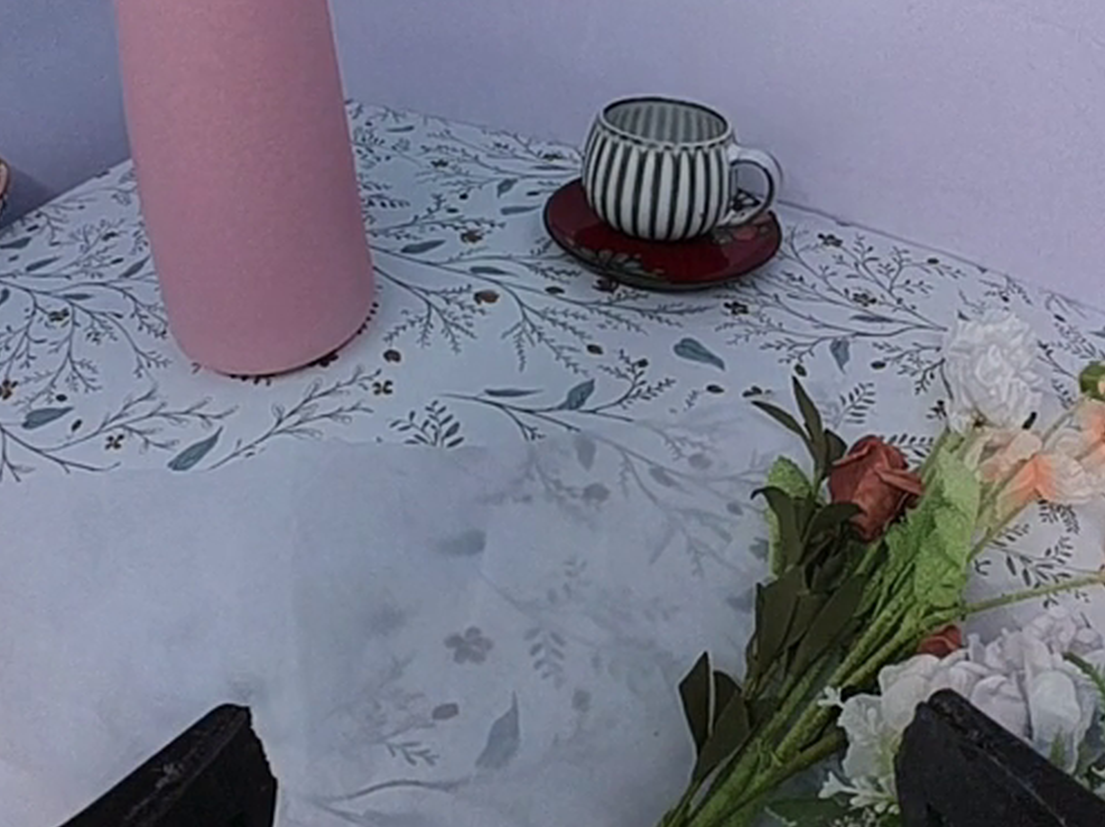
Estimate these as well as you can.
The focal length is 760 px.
(1) To bring the grey striped mug horizontally closer to the pink vase, is moving it rightward in the image the wrong way?
Solution: Yes
(2) Is this statement false or true: the pink vase is not to the right of the grey striped mug?
Solution: True
